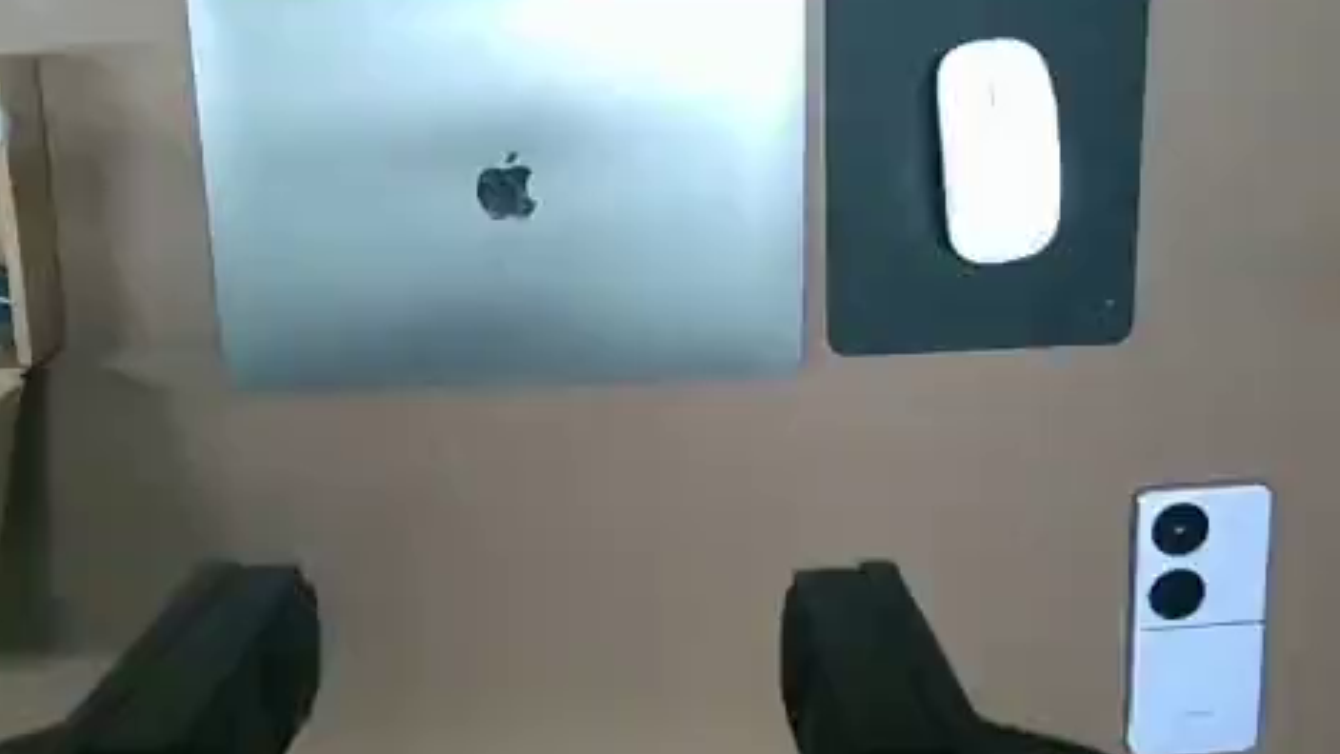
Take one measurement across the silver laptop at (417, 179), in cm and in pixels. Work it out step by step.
Real size ≈ 30.6 cm
Edges: (208, 184), (805, 170)
Size in pixels = √((805 - 208)² + (184 - 170)²) = 597 px
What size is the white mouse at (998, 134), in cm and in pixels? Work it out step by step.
Real size ≈ 11.2 cm
Edges: (991, 38), (1008, 260)
Size in pixels = √((1008 - 991)² + (260 - 38)²) = 223 px
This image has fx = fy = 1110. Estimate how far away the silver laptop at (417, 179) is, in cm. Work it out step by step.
Depth = focal length · real size / size in pixels = 1110 · 30.6 / 597 = 56.9 cm
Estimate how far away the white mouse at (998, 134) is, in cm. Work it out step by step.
Depth = focal length · real size / size in pixels = 1110 · 11.2 / 223 = 55.7 cm
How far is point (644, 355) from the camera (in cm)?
58.8
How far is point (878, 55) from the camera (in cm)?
55.9
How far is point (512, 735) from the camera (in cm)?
63.7
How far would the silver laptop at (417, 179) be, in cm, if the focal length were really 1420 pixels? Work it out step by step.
Depth = focal length · real size / size in pixels = 1420 · 30.6 / 597 = 72.8 cm
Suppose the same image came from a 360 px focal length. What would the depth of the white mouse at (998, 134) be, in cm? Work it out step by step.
Depth = focal length · real size / size in pixels = 360 · 11.2 / 223 = 18.1 cm
